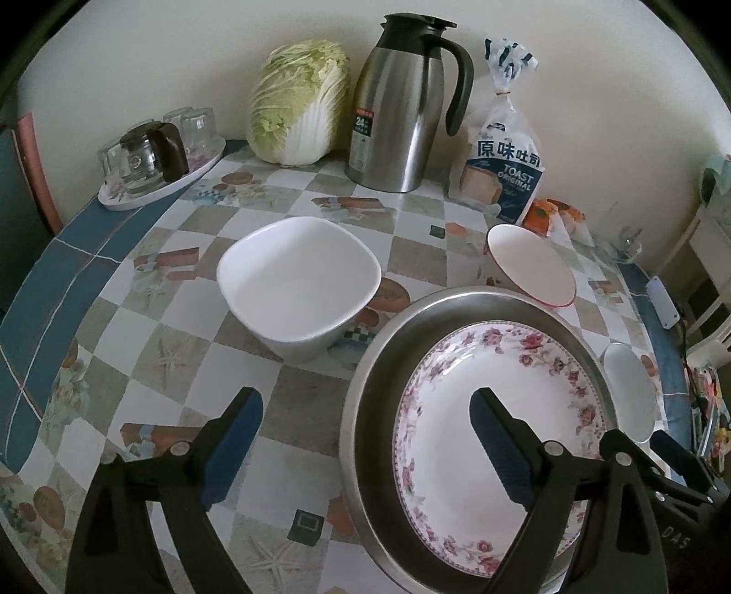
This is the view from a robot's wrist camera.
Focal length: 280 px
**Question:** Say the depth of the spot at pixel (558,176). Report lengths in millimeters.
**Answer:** About 395 millimeters.

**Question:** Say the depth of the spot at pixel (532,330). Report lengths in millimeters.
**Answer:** About 189 millimeters.

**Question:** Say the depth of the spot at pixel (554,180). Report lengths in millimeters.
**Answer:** About 403 millimeters.

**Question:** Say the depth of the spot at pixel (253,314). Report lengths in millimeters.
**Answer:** About 226 millimeters.

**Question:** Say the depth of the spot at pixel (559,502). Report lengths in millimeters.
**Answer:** About 46 millimeters.

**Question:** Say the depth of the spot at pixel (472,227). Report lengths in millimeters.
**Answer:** About 355 millimeters.

